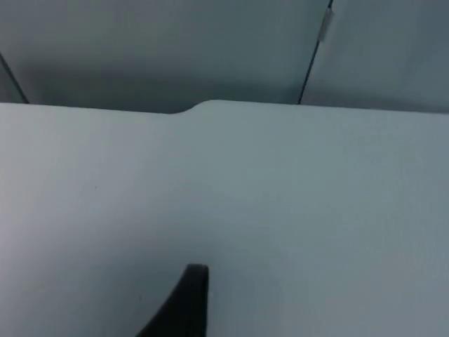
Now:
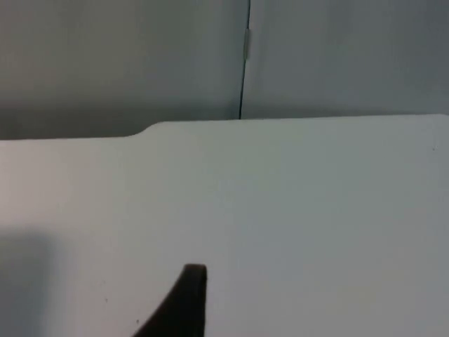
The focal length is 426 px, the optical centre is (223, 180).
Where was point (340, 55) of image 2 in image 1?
[434, 46]
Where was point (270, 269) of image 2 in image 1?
[320, 296]
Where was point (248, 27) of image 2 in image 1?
[329, 5]
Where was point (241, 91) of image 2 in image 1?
[308, 74]
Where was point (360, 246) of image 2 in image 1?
[425, 280]
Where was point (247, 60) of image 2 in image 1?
[321, 42]
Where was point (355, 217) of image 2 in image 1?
[423, 243]
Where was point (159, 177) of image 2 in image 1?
[206, 171]
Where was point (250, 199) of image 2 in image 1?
[305, 208]
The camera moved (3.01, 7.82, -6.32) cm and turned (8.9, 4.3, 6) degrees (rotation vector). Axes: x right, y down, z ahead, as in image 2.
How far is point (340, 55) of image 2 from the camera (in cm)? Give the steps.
Match in image 1: (434, 46)
Lens distortion: small
Without the rotation = (434, 46) rotated by (-8.9, -4.3, -6) degrees = (378, 101)
Parallax in y = 101 − 55 = 46 px
Pixels from centre = 101 − 180 = -79 px
Depth = (focal length × move down − pixels from centre × move ahead) / parallax = (426 × 7.82 − (-79) × (-6.32)) / 46 = (3331.32 − 499.28) / 46 = 2832.04 / 46 = 61.6 cm
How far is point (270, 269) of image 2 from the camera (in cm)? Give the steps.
Match in image 1: (320, 296)
Lens distortion: small
Without the rotation = (320, 296) rotated by (-8.9, -4.3, -6) degrees = (307, 358)
Parallax in y = 358 − 269 = 89 px
Pixels from centre = 358 − 180 = 178 px
Depth = (focal length × move down − pixels from centre × move ahead) / parallax = (426 × 7.82 − 178 × (-6.32)) / 89 = (3331.32 − (-1124.96)) / 89 = 4456.28 / 89 = 50.1 cm
